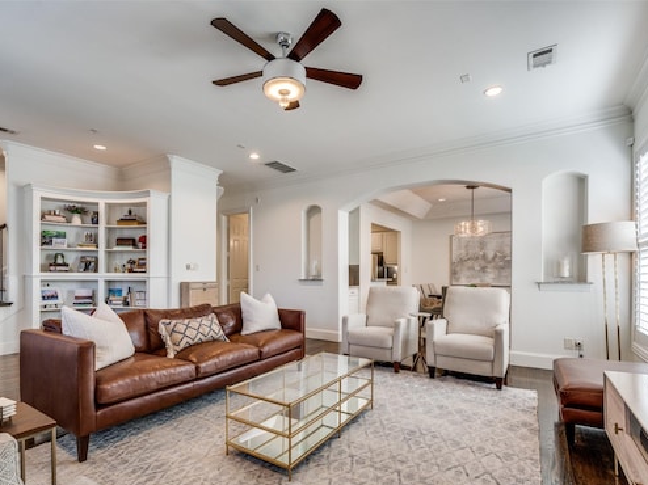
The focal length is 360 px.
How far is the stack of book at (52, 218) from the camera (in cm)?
507.4
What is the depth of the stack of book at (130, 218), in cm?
540.8
